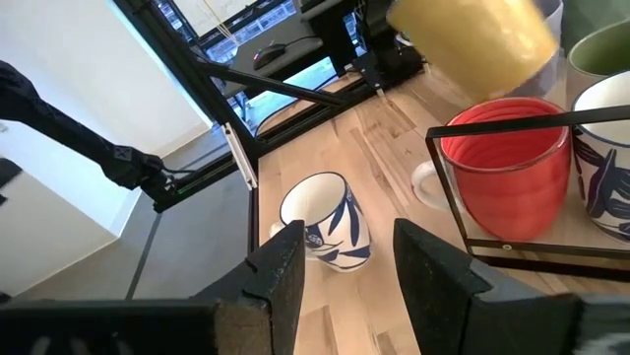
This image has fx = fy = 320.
Gripper-to-patterned mug seen at (600, 138) alignment offset, please. I need it in cm. Positive means right and down. (+15.8, -1.1)
How far must I translate sideways so my jaws align with the handle seen at (425, 171), in cm? Positive means right. +7.7
Verify: TCP axis passes within 5 cm of the red mug seen at (508, 168). Yes or no? no
Which way is the white mug seen at (320, 202) from the fingertips, left or right, and how far, in cm? Use signs: + is right. -1.2
